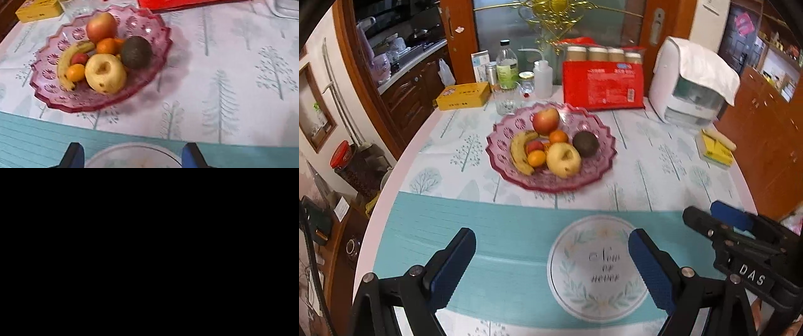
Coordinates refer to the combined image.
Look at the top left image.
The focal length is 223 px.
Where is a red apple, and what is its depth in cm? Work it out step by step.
Pixel: (101, 27)
Opposite edges: (86, 33), (117, 21)
Size in pixels = sqrt((117 - 86)**2 + (33 - 21)**2) = 33 px
True size ~ 6.7 cm
Distance from the camera = focal length * true size / size in pixels = 223 * 6.7 / 33 = 45.3 cm
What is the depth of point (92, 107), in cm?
32.0
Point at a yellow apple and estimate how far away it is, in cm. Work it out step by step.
Pixel: (105, 72)
Opposite edges: (104, 53), (106, 94)
Size in pixels = sqrt((106 - 104)**2 + (94 - 53)**2) = 41 px
True size ~ 6.9 cm
Distance from the camera = focal length * true size / size in pixels = 223 * 6.9 / 41 = 37.5 cm
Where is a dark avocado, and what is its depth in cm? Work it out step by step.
Pixel: (135, 52)
Opposite edges: (133, 36), (139, 69)
Size in pixels = sqrt((139 - 133)**2 + (69 - 36)**2) = 34 px
True size ~ 6.0 cm
Distance from the camera = focal length * true size / size in pixels = 223 * 6.0 / 34 = 39.4 cm
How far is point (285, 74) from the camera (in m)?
0.348
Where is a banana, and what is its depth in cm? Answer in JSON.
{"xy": [66, 59], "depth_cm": 42.3}
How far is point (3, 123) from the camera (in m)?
0.435
